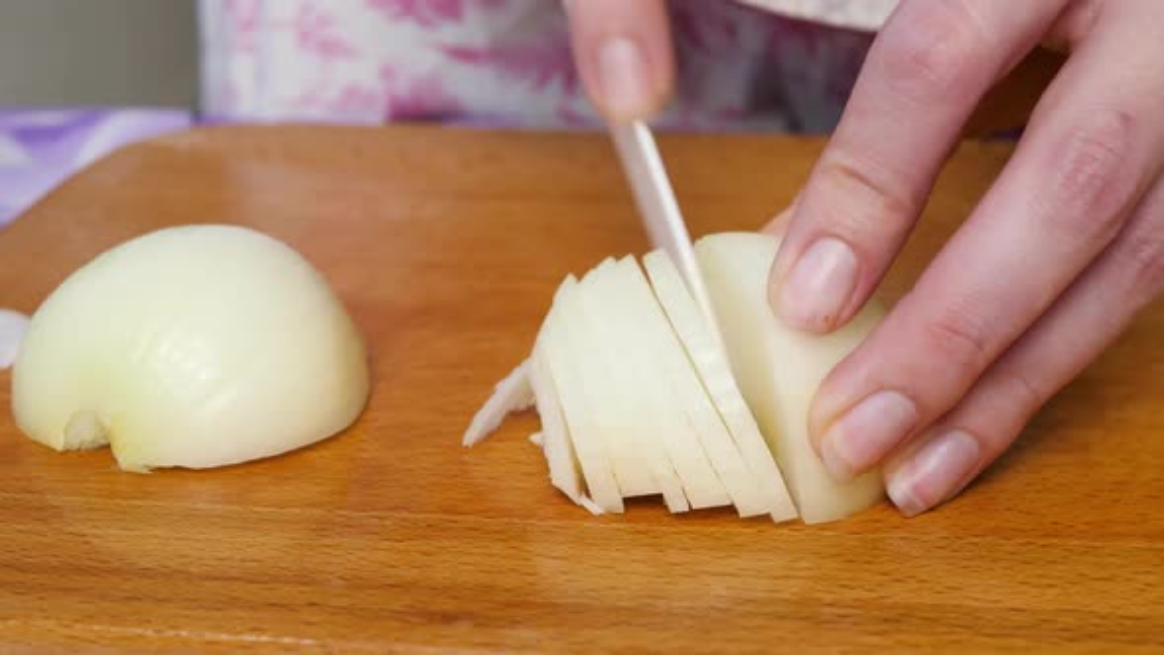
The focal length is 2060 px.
Input: I'm wondering whether the onion located at <683, 391> is less wide than 100 millimetres. Return a boolean.
Output: True
Input: Camera-to-onion located at <683, 391> range? Reply in plain English.
Output: It's roughly 434 millimetres from the lens.
